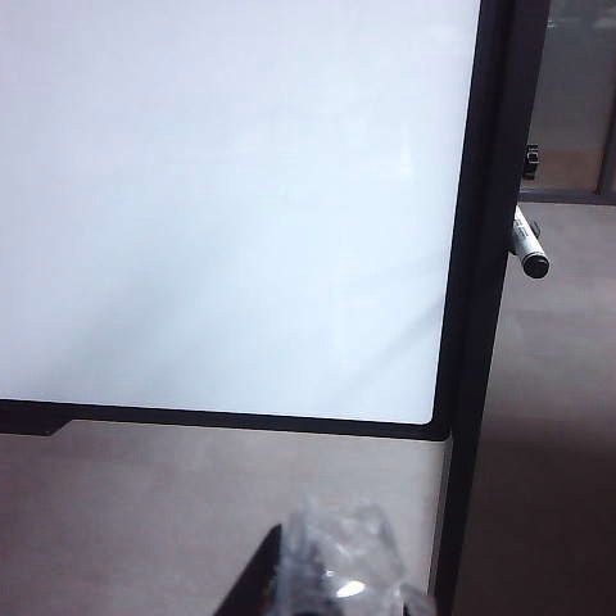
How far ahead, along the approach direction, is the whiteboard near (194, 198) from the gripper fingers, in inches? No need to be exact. 13 inches
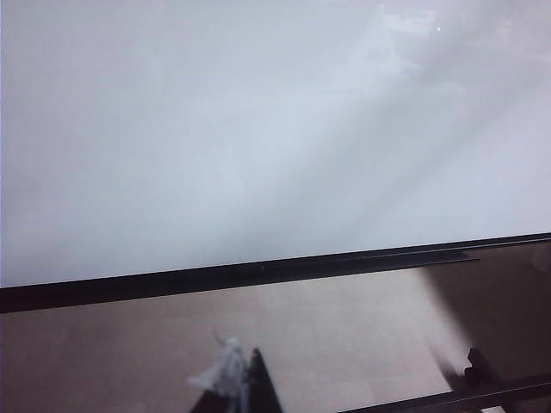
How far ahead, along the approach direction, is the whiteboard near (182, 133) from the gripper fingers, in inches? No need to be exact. 12 inches
